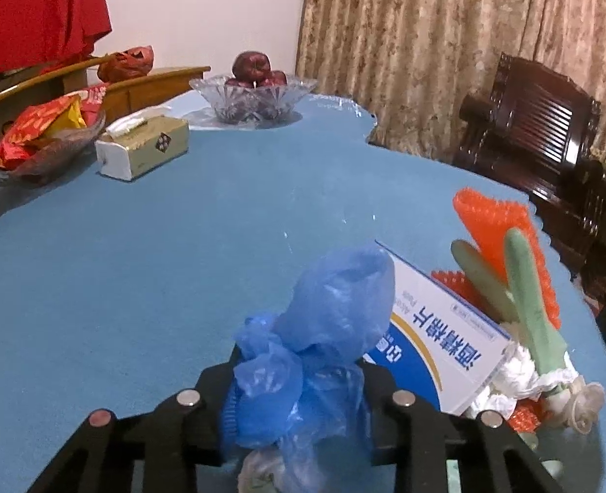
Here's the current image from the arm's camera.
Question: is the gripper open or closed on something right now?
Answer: closed on a blue plastic bag

Question: Camera distance of the spot @ (529, 291) in centimeters?
Answer: 12.2

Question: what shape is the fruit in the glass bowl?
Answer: roughly round

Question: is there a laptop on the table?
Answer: no, there's no laptop on the table.

Question: how far apart the tissue box @ (143, 147) and the blue tablecloth @ (99, 267)
I need it in centimeters.
Answer: 19.3

